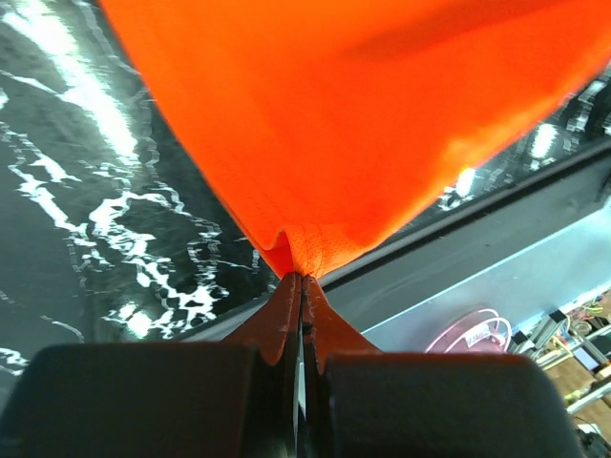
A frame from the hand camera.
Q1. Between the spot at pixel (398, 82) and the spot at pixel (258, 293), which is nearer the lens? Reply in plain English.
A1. That would be the spot at pixel (398, 82).

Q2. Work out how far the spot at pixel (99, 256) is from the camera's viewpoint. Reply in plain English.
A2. Maybe 9.7 inches.

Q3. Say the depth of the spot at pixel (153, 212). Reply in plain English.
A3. 9.5 inches, roughly.

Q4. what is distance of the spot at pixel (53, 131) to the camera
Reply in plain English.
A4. Approximately 7.3 inches.

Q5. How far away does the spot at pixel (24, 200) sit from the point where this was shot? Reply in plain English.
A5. I'd say 7.9 inches.

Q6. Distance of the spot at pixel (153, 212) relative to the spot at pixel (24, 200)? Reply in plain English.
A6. Around 2.7 inches.

